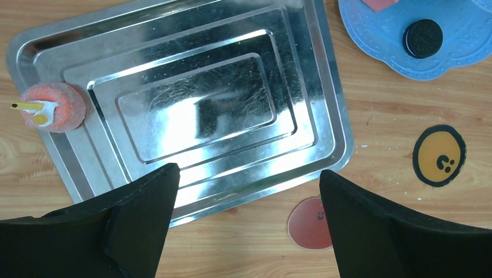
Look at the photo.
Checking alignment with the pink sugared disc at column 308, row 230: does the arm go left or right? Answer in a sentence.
The pink sugared disc at column 308, row 230 lies to the gripper's right.
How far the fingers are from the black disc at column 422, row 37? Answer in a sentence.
The distance separating the black disc at column 422, row 37 from the fingertips is 11.7 inches.
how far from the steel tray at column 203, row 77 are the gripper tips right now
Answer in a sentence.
From the fingertips, the distance to the steel tray at column 203, row 77 comes to 7.1 inches.
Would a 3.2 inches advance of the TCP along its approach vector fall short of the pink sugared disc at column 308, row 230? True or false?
False
